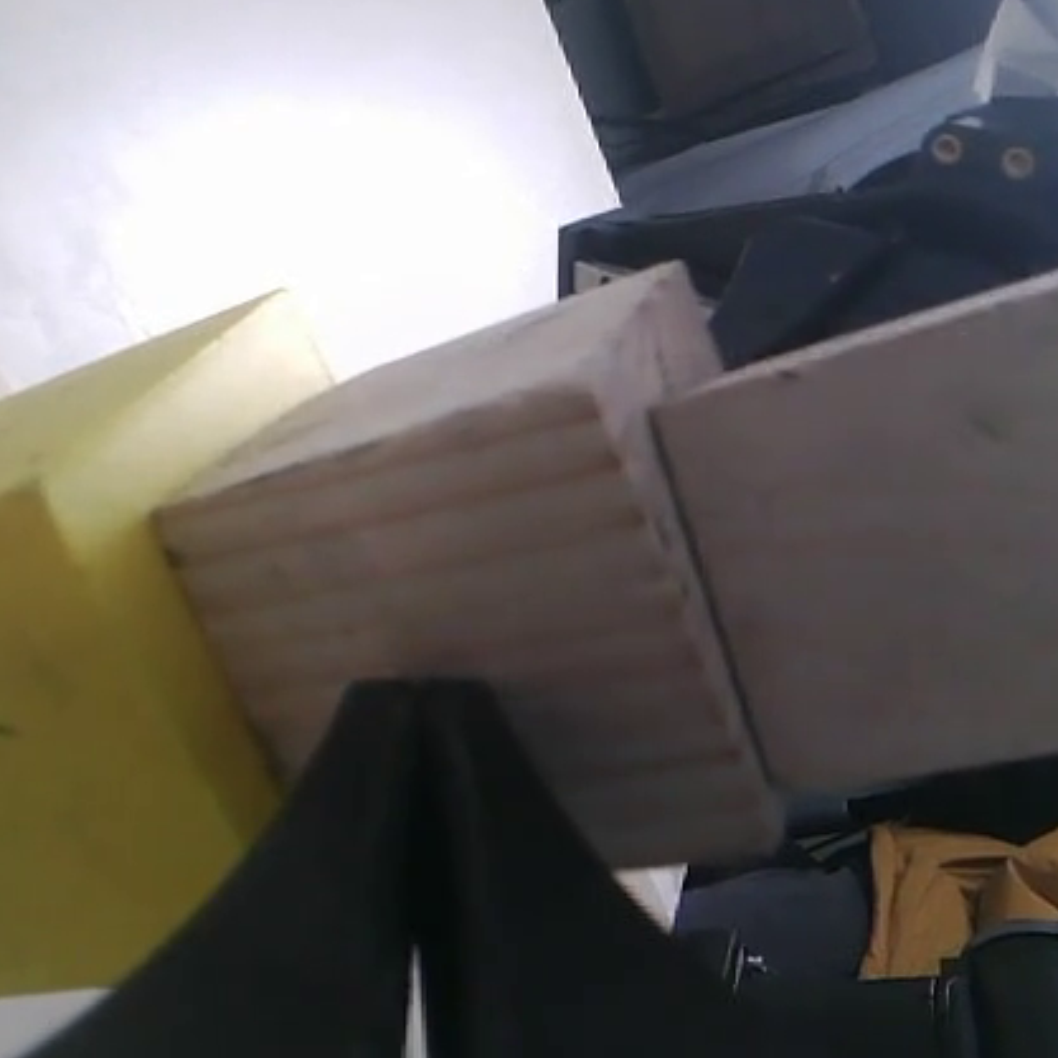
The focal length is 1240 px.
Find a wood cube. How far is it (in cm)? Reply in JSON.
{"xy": [937, 503], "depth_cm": 10.4}
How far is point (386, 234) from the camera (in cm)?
53.1
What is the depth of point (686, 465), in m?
0.111
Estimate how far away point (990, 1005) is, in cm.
49.4
